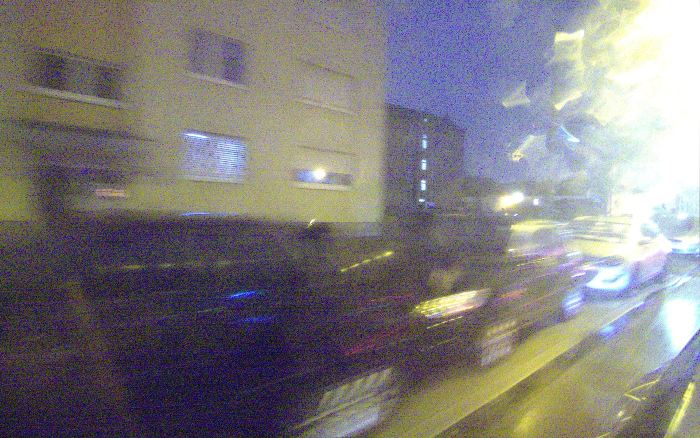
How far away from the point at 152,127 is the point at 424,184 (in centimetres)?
6205

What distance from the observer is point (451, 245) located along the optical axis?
18.5 feet

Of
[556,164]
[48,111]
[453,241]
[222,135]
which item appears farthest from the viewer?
[556,164]

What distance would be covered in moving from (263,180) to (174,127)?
9.43 ft

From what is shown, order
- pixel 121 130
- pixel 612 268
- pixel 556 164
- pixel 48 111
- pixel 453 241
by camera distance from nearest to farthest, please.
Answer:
pixel 453 241, pixel 612 268, pixel 48 111, pixel 121 130, pixel 556 164

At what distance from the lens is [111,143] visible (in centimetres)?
808

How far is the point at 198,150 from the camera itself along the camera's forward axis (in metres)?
10.4

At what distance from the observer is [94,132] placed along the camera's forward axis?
8998 mm

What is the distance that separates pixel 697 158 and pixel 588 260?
278ft

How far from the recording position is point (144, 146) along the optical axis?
30.9 ft

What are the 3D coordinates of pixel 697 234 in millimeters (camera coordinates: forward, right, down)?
(13636, 13270, 702)

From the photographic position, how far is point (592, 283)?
6.75 metres

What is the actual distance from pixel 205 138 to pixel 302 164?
326cm

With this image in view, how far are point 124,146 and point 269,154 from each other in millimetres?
4253

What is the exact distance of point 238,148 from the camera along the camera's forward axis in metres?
11.1

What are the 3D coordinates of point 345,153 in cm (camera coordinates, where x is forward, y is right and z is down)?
(1349, 1, -220)

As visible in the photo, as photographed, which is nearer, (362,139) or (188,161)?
(188,161)

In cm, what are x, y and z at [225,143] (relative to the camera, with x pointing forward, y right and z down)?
(1082, -358, -203)

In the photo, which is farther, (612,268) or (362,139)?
(362,139)

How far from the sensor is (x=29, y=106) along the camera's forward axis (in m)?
8.29

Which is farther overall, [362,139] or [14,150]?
[362,139]

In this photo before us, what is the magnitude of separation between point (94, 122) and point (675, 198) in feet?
275

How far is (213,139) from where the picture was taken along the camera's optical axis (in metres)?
10.6
